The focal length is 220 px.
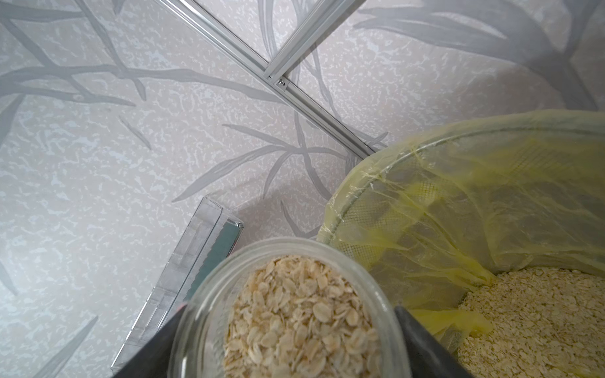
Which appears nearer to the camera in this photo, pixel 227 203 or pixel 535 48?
pixel 535 48

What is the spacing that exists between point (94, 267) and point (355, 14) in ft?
1.969

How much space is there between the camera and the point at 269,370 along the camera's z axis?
7.2 centimetres

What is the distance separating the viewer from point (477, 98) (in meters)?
0.379

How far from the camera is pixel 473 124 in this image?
0.179 m

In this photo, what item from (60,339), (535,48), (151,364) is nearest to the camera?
(151,364)

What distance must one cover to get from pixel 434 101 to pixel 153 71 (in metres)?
0.539

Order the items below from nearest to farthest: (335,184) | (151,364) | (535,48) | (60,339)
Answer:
(151,364)
(535,48)
(60,339)
(335,184)

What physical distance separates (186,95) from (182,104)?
20 millimetres

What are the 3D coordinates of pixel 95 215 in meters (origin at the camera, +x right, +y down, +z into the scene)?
(-0.382, 0.046, 0.388)

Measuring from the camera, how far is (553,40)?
0.897 feet

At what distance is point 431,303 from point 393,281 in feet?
0.263

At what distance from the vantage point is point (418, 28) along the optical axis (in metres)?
0.318

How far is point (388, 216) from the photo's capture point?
264 millimetres

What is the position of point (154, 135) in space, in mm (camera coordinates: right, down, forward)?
(-296, -100, 427)

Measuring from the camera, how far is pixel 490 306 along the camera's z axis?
32.8cm

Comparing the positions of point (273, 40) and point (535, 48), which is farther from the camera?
point (273, 40)

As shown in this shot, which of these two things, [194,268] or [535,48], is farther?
[194,268]

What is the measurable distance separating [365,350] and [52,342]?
584 millimetres

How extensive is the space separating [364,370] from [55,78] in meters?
0.572

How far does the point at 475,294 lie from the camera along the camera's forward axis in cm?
34.9

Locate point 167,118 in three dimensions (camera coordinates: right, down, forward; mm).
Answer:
(-276, -134, 436)

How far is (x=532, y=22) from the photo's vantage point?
266 mm
